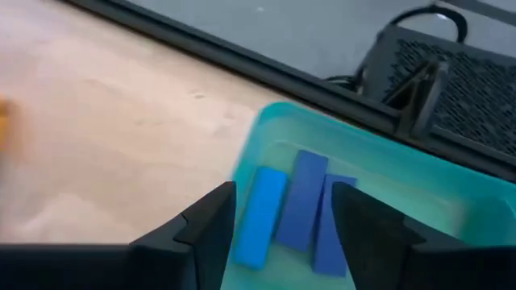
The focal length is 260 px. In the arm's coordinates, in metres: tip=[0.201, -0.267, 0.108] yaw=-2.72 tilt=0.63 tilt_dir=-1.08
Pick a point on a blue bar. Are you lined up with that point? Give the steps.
Blue bar: at (264, 202)
Going straight down, the gripper lands at: (279, 203)
Error right in the picture ≈ -0.012 m
Error up in the picture ≈ 0.001 m
Picture right, in the arm's axes = (cos(yaw), sin(yaw)) = (cos(-2.72), sin(-2.72)) = (-0.912, -0.409)
Picture up, in the arm's axes = (-sin(yaw), cos(yaw)) = (0.409, -0.912)
Move = error right * picture right + error up * picture up = -0.012 * (-0.912, -0.409) + 0.001 * (0.409, -0.912) = (0.011, 0.004) m
Goal = tip + move = (0.201, -0.267) + (0.011, 0.004) = (0.212, -0.263) m
Distance to move = sqrt(0.011^2 + 0.004^2) = 0.012 m
Lined up (within 0.02 m)? 0.012 < 0.02, so yes
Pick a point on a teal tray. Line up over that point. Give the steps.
Teal tray: at (455, 198)
Going straight down, the gripper lands at: (279, 203)
Error right in the picture ≈ 0.145 m
Error up in the picture ≈ 0.004 m
Picture right, in the arm's axes = (cos(yaw), sin(yaw)) = (cos(-2.72), sin(-2.72)) = (-0.912, -0.409)
Picture up, in the arm's axes = (-sin(yaw), cos(yaw)) = (0.409, -0.912)
Move = error right * picture right + error up * picture up = 0.145 * (-0.912, -0.409) + 0.004 * (0.409, -0.912) = (-0.131, -0.063) m
Goal = tip + move = (0.201, -0.267) + (-0.131, -0.063) = (0.070, -0.330) m
Distance to move = sqrt((-0.131)^2 + (-0.063)^2) = 0.145 m
Lined up already (within 0.02 m)? 0.145 >= 0.02, so no
